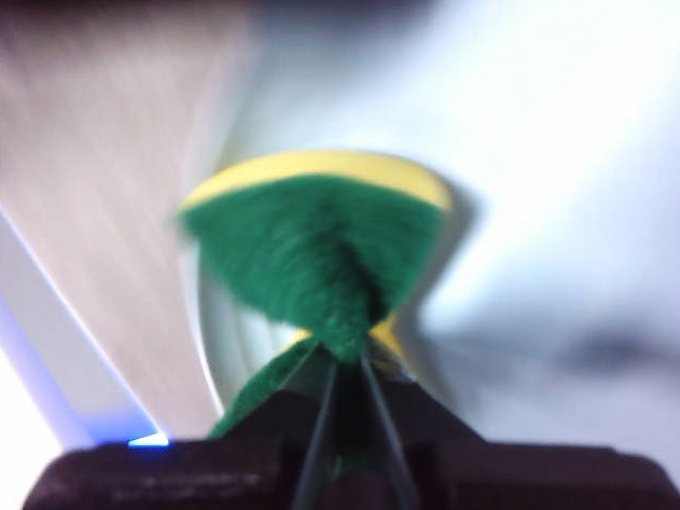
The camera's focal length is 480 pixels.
(1) Pixel (329, 491) and pixel (189, 212): which is further from the camera? Answer in a sentence.
Solution: Checking pixel (329, 491) against pixel (189, 212), the farther from the camera turns out to be pixel (189, 212).
(2) How far is pixel (432, 243) to pixel (189, 212)? Answer in a sentence.
Solution: The segment joining pixel (432, 243) and pixel (189, 212) has a length of 4.0 inches.
(3) For this image, is pixel (432, 243) less than 10 inches away from the camera? True or false?
Solution: True
